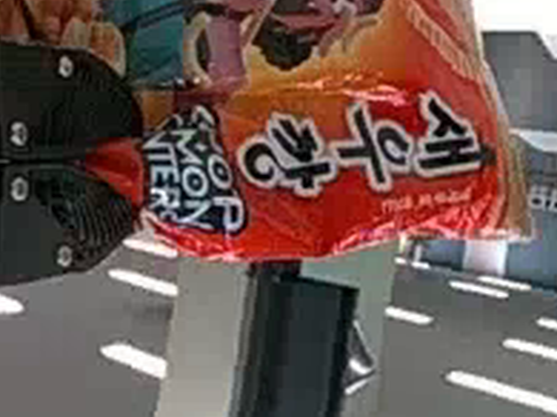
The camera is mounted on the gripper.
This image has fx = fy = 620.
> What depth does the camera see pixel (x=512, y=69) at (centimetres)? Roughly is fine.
Its depth is about 376 cm.
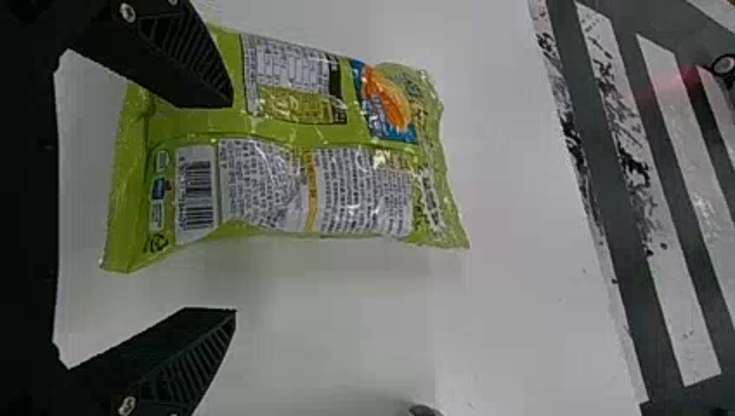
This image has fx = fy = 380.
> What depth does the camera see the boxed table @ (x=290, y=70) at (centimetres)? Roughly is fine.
Its depth is about 24 cm.
